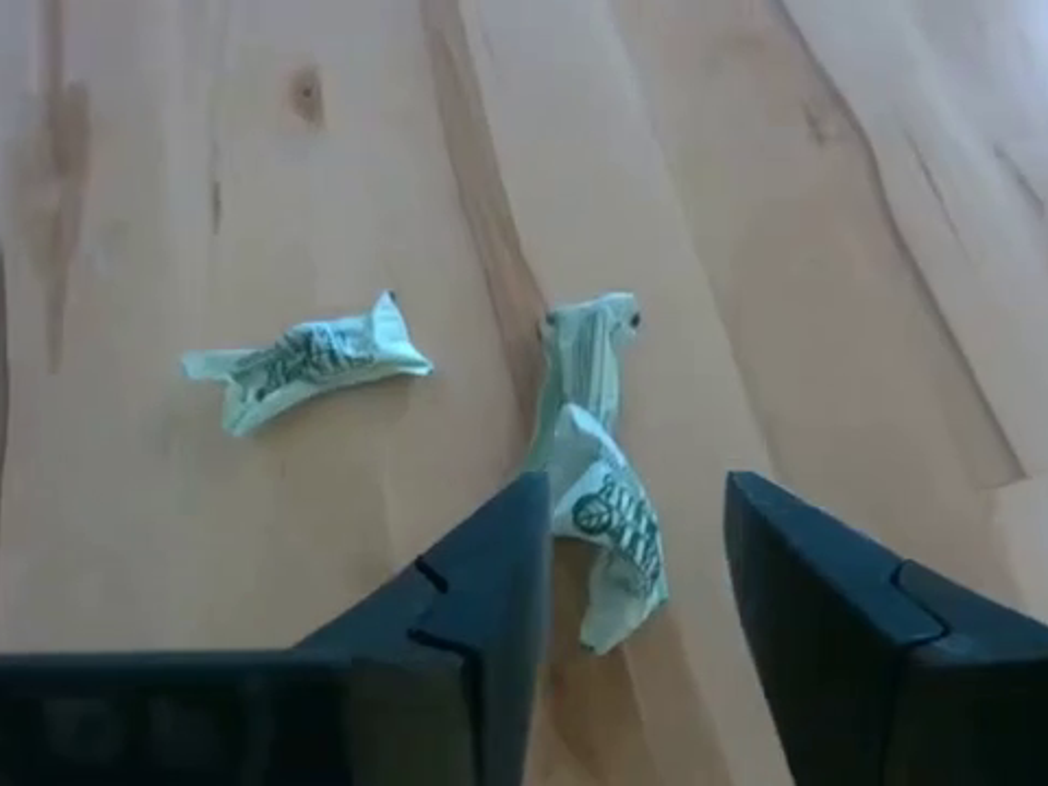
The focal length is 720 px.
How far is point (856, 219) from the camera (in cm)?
18.9
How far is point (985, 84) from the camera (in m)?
0.206
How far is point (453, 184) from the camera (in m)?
0.192
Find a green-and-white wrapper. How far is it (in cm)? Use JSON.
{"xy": [354, 350], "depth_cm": 16.4}
